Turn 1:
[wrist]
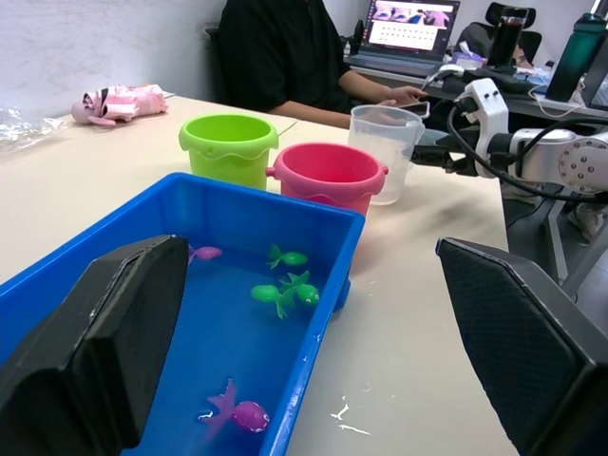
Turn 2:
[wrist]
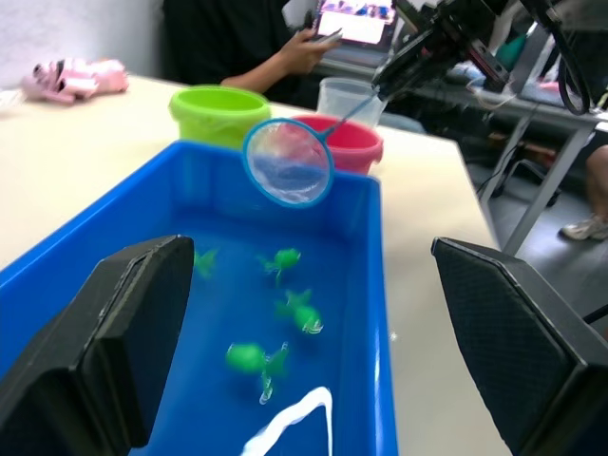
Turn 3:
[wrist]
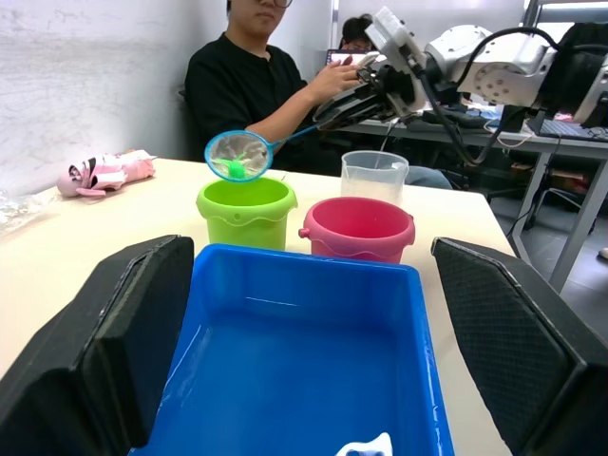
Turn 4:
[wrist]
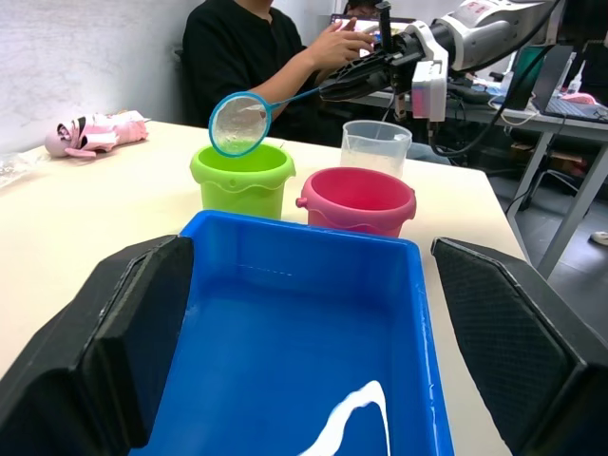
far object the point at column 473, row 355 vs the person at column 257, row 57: person at column 257, row 57
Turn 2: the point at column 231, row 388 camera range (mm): 209
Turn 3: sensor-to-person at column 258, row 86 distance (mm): 1052
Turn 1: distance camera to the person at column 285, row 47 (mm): 995
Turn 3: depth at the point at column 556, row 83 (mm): 346
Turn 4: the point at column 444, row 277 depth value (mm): 97
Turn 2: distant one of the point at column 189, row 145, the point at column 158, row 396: point at column 189, row 145
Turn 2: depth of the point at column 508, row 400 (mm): 67
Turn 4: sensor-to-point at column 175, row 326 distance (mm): 84
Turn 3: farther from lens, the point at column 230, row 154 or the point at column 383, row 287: point at column 230, row 154
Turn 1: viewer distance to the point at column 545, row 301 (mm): 64
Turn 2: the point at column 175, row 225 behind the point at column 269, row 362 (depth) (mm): 118
